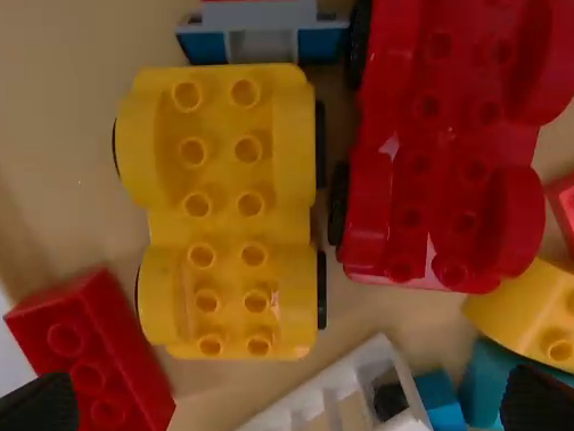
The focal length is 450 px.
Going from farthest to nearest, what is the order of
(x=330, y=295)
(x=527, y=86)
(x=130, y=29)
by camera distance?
(x=330, y=295) → (x=130, y=29) → (x=527, y=86)

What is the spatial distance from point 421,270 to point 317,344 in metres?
0.060

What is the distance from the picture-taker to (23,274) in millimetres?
164

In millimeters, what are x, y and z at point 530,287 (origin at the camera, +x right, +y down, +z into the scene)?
(81, 24, 146)

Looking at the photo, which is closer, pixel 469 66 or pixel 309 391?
pixel 469 66

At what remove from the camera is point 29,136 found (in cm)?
15.7

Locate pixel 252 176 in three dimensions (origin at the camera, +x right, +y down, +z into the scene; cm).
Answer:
(-1.0, -1.1, 12.9)

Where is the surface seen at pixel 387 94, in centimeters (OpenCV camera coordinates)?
(2.8, -3.3, 12.3)

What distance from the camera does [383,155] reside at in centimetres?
12.7

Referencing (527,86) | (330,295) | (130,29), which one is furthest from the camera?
(330,295)

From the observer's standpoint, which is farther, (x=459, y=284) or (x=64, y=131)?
(x=64, y=131)

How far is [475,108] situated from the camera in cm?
12.4

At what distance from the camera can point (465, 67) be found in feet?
0.399

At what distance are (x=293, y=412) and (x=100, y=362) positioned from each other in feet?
0.251

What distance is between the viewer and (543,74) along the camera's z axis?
113 mm

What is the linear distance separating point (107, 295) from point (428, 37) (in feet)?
0.437

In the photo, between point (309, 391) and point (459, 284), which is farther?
point (309, 391)

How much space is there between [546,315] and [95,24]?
177mm

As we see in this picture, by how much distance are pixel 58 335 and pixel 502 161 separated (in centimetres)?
15.4

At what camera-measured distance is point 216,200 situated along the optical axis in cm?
13.1

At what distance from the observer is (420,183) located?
128 mm

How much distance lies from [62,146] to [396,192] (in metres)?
0.116

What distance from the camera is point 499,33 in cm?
11.9
